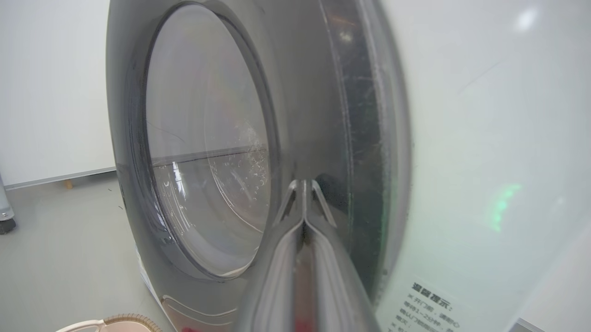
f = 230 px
Query: Checking: how far is the point at (104, 273) from my camera right now in centimetres? Leave out the unit.
Result: 60
Query: Checking: how far is the point at (87, 243) from my camera right now in centimetres? Leave out the unit.
Result: 68
Query: Checking: how far is the point at (60, 178) from my camera right now in centimetres? Leave out the unit.
Result: 85
Query: Checking: how far is the point at (100, 294) from my camera right now in centimetres? Leave out the unit.
Result: 54
Query: Checking: how far is the point at (140, 312) from my camera right now in centimetres? Leave out the unit.
Result: 52
Query: Checking: how far is the point at (69, 42) from my camera right now in centimetres? Leave out the unit.
Result: 74
Query: Can you tell how far the point at (59, 275) is from the camera in centimetres? Leave out the unit.
Result: 56
